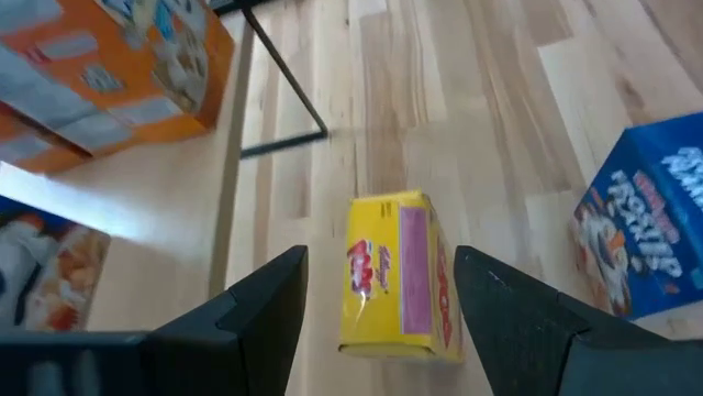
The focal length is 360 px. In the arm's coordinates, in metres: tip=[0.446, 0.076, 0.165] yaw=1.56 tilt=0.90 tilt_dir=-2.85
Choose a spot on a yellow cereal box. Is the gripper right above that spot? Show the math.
Yellow cereal box: pixel (401, 314)
Spot straight below the gripper: (417, 296)
Gap right in the picture ~ -0.007 m
Gap up in the picture ~ -0.007 m
Picture right, in the arm's axes = (cos(yaw), sin(yaw)) = (cos(1.56), sin(1.56)) = (0.011, 1.000)
Picture up, in the arm's axes = (-sin(yaw), cos(yaw)) = (-1.000, 0.011)
Move = gap right * picture right + gap up * picture up = -0.007 * (0.011, 1.000) + (-0.007) * (-1.000, 0.011) = (0.007, -0.007) m
Goal = tip + move = (0.446, 0.076) + (0.007, -0.007) = (0.453, 0.069) m
Distance to move = sqrt(0.007**2 + (-0.007)**2) = 0.010 m
Lined up (within 0.02 m)? 0.010 < 0.02, so yes
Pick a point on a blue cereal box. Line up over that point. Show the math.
Blue cereal box: pixel (638, 215)
Spot straight below the gripper: (417, 296)
Gap right in the picture ~ 0.097 m
Gap up in the picture ~ 0.034 m
Picture right, in the arm's axes = (cos(yaw), sin(yaw)) = (cos(1.56), sin(1.56)) = (0.011, 1.000)
Picture up, in the arm's axes = (-sin(yaw), cos(yaw)) = (-1.000, 0.011)
Move = gap right * picture right + gap up * picture up = 0.097 * (0.011, 1.000) + 0.034 * (-1.000, 0.011) = (-0.033, 0.097) m
Goal = tip + move = (0.446, 0.076) + (-0.033, 0.097) = (0.413, 0.173) m
Distance to move = sqrt((-0.033)**2 + 0.097**2) = 0.102 m
Already lined up (within 0.02 m)? 0.102 >= 0.02, so no
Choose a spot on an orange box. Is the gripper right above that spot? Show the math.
Orange box: pixel (115, 64)
Spot straight below the gripper: (417, 296)
Gap right in the picture ~ -0.104 m
Gap up in the picture ~ 0.086 m
Picture right, in the arm's axes = (cos(yaw), sin(yaw)) = (cos(1.56), sin(1.56)) = (0.011, 1.000)
Picture up, in the arm's axes = (-sin(yaw), cos(yaw)) = (-1.000, 0.011)
Move = gap right * picture right + gap up * picture up = -0.104 * (0.011, 1.000) + 0.086 * (-1.000, 0.011) = (-0.087, -0.103) m
Goal = tip + move = (0.446, 0.076) + (-0.087, -0.103) = (0.359, -0.027) m
Distance to move = sqrt((-0.087)**2 + (-0.103)**2) = 0.135 m
Lined up (within 0.02 m)? 0.135 >= 0.02, so no
